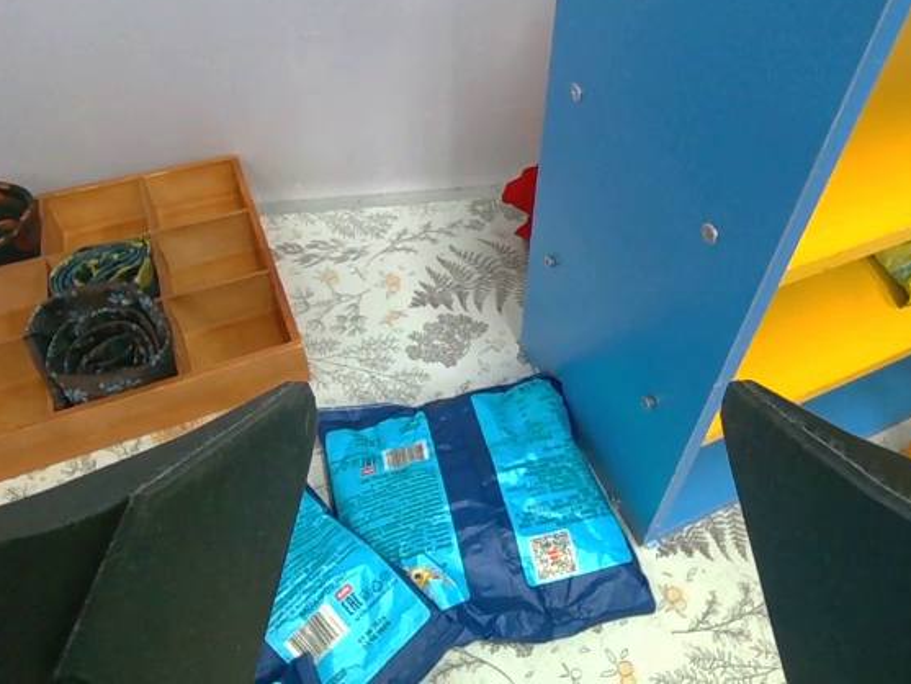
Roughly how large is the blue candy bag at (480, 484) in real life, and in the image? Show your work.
Physical size ≈ 17.1 cm
Opposite edges: (463, 395), (510, 640)
Size in pixels = sqrt((510 - 463)^2 + (640 - 395)^2) = 249 px
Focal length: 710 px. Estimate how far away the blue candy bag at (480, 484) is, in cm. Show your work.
Depth = focal length * physical size / size in pixels = 710 * 17.1 / 249 = 48.8 cm
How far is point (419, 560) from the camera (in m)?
0.44
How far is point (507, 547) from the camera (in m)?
0.45
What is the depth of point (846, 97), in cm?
23.4
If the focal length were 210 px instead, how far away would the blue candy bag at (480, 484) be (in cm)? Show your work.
Depth = focal length * physical size / size in pixels = 210 * 17.1 / 249 = 14.4 cm
